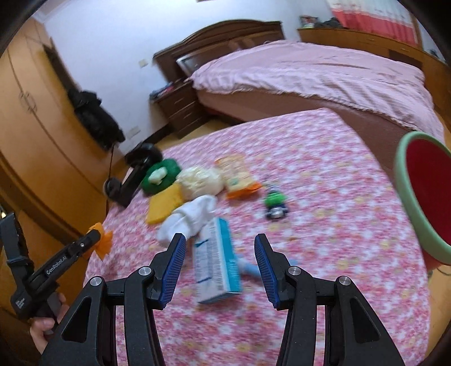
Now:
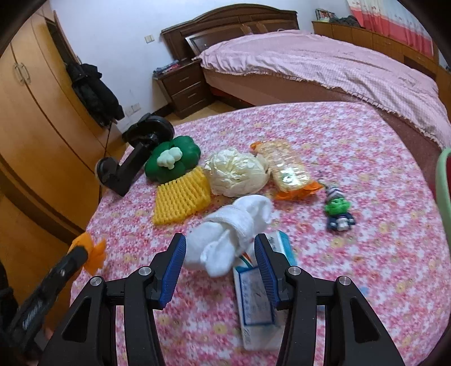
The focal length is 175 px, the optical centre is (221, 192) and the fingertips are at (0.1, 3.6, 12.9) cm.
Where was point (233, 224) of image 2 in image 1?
[186, 213]
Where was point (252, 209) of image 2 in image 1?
[200, 203]
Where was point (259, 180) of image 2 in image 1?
[214, 186]
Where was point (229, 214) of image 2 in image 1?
[185, 207]
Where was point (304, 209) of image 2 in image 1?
[249, 204]
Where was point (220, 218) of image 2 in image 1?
[179, 210]
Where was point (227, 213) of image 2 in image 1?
[184, 206]
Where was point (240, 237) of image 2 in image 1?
[191, 221]
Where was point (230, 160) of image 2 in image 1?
[194, 173]
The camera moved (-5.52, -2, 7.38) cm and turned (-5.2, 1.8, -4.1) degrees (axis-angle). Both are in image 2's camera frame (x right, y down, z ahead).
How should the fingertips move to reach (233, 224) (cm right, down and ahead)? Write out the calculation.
In image 1: (186, 213)
Lens distortion: small
With the camera's turn undone = (186, 213) rotated by (5.2, -1.8, 4.1) degrees = (180, 194)
Disparity in x = 180 - 233 = -53 px
Pixels from centre = 180 - 221 = -41 px
Depth = (focal length * move right - pixels from centre * move ahead) / disparity = (175 * (-5.52) - (-41) * 7.38) / (-53) = (-966 - (-302.58)) / (-53) = -663.42 / (-53) = 12.5 cm
Right of the camera = (x - centre x) * depth / focal length = (233 - 221) * 12.5 / 175 = 0.9 cm
Down from the camera = (y - centre y) * depth / focal length = (224 - 192) * 12.5 / 175 = 2.3 cm
Offset = (right, down, depth) - fingertips = (0.9, 2.3, 12.5) - (0.1, 3.6, 12.9) = (0.8, -1.3, -0.4) cm
Between the fingers? maybe
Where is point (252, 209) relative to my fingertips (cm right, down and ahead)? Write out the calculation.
In image 1: (200, 203)
Lens distortion: small
With the camera's turn undone = (200, 203) rotated by (5.2, -1.8, 4.1) degrees = (194, 185)
Disparity in x = 194 - 252 = -58 px
Pixels from centre = 194 - 221 = -27 px
Depth = (focal length * move right - pixels from centre * move ahead) / disparity = (175 * (-5.52) - (-27) * 7.38) / (-58) = (-966 - (-199.26)) / (-58) = -766.74 / (-58) = 13.2 cm
Right of the camera = (x - centre x) * depth / focal length = (252 - 221) * 13.2 / 175 = 2.3 cm
Down from the camera = (y - centre y) * depth / focal length = (209 - 192) * 13.2 / 175 = 1.3 cm
Offset = (right, down, depth) - fingertips = (2.3, 1.3, 13.2) - (0.1, 3.6, 12.9) = (2.2, -2.3, 0.3) cm
Between the fingers? no
